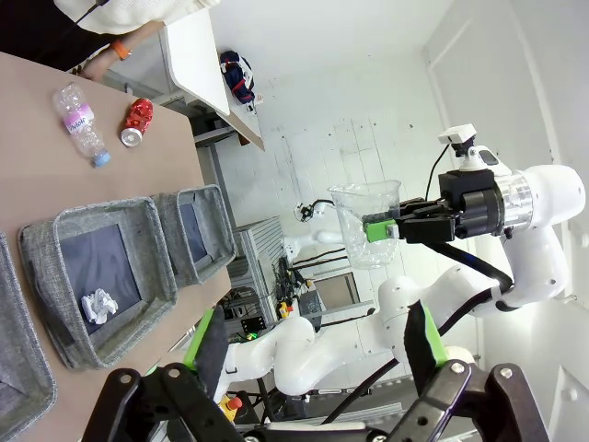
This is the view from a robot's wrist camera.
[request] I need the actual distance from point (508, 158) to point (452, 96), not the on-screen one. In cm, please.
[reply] About 105cm.
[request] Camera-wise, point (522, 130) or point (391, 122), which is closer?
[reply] Point (522, 130), I think.
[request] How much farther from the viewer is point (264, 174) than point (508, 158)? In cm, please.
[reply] Around 119cm deeper.
